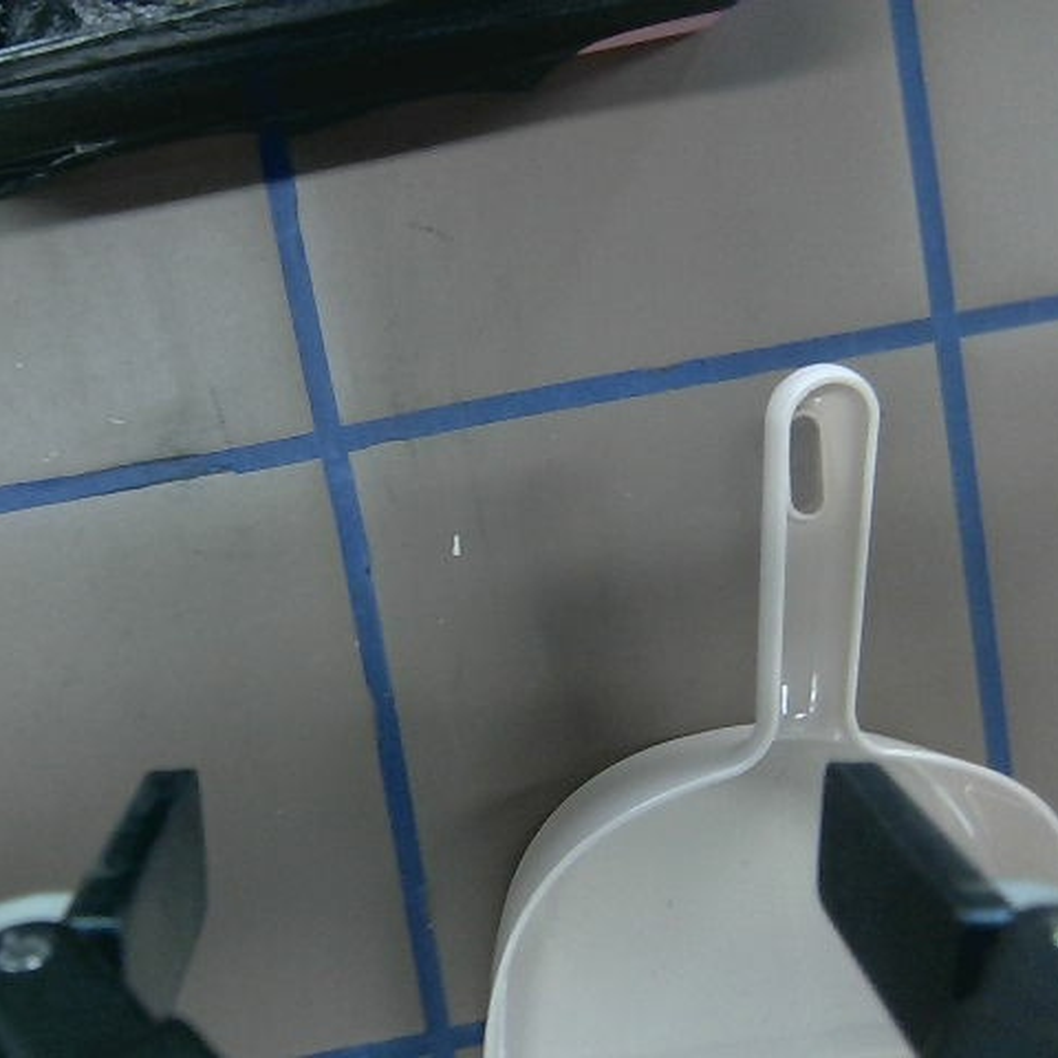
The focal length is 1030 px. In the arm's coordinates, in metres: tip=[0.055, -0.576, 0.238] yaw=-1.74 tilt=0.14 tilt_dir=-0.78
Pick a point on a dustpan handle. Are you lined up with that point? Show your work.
Dustpan handle: at (823, 413)
Where the gripper would land: (431, 571)
Error right in the image ≈ 0.151 m
Error up in the image ≈ 0.058 m
Image right, in the arm's axes = (cos(yaw), sin(yaw)) = (cos(-1.74), sin(-1.74)) = (-0.168, -0.986)
Image up, in the arm's axes = (-sin(yaw), cos(yaw)) = (0.986, -0.168)
Move = error right × image right + error up × image up = 0.151 × (-0.168, -0.986) + 0.058 × (0.986, -0.168) = (0.032, -0.159) m
New position = tip + move = (0.055, -0.576) + (0.032, -0.159) = (0.087, -0.735) m
Length of the move = √(0.032² + (-0.159)²) = 0.162 m
Lined up (within 0.02 m)? 0.162 ≥ 0.02, so no
